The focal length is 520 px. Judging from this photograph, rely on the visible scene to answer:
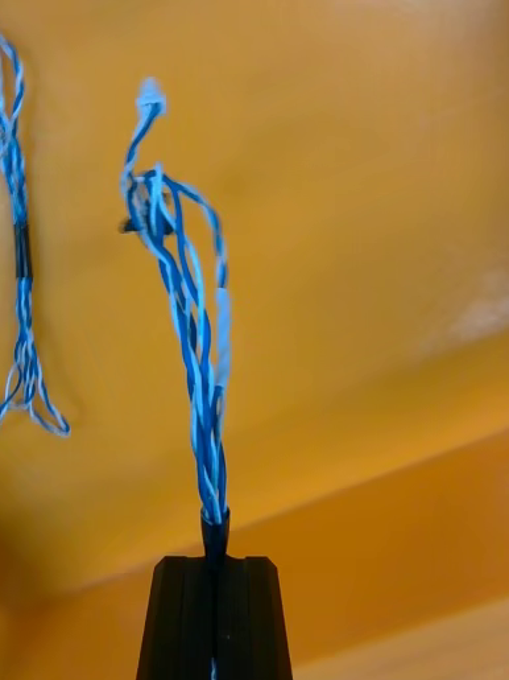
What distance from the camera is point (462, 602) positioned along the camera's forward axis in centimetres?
17.7

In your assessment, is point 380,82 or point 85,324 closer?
point 380,82

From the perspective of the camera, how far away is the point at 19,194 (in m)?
0.161

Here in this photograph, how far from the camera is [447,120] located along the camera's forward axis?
0.173 metres

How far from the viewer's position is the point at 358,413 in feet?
0.707

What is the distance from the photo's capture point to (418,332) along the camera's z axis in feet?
0.668

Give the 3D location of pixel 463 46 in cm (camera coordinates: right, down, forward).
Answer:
(6.6, -9.2, 16.4)

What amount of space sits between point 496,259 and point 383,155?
6.0 centimetres

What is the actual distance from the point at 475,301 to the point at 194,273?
10.6 centimetres

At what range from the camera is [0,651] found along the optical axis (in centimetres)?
22.1

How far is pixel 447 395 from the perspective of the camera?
217mm

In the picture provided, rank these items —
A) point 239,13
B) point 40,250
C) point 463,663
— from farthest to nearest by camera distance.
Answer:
point 463,663
point 40,250
point 239,13

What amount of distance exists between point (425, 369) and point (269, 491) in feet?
0.271

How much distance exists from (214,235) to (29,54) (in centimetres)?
7.9

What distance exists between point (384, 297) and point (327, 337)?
0.025 m

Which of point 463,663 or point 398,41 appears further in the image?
point 463,663

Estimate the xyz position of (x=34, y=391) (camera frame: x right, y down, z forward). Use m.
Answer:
(-0.082, 0.019, 0.190)

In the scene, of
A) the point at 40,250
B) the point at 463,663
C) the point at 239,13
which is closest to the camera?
the point at 239,13

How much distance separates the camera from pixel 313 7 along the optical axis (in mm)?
153

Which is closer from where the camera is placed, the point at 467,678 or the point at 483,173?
the point at 483,173

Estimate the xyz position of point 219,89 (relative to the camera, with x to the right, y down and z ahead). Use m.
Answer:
(-0.011, -0.078, 0.158)

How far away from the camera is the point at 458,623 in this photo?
0.175 meters

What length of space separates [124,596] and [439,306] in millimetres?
179
